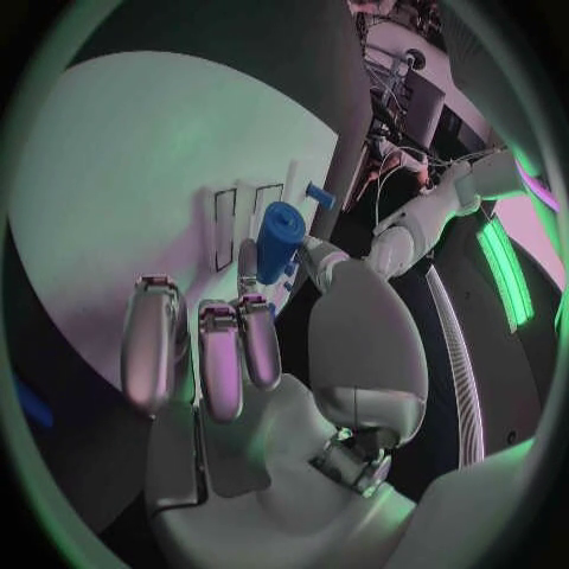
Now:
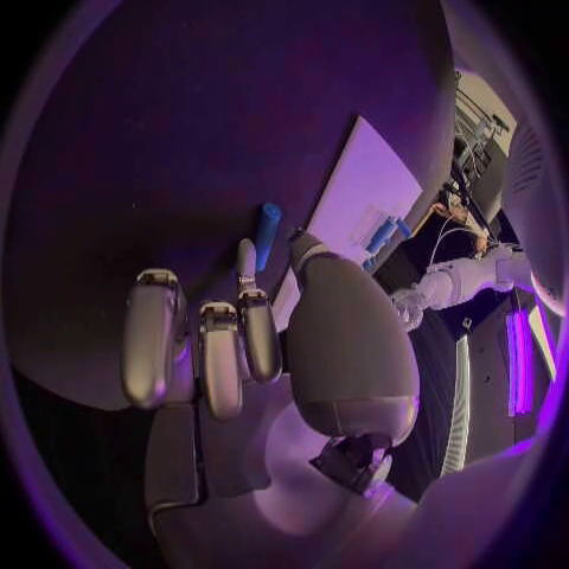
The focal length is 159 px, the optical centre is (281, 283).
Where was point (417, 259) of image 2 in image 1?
[365, 219]
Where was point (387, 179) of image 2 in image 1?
[212, 121]
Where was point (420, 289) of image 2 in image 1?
[373, 261]
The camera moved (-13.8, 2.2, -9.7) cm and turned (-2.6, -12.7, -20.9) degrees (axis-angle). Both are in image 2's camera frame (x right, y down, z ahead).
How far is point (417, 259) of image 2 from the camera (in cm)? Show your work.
Match in image 1: (365, 219)
Lens distortion: too large to triangulate
Depth ≈ 209.2 cm
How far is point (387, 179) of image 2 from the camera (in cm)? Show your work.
Match in image 1: (212, 121)
Lens distortion: too large to triangulate
Depth ≈ 17.2 cm
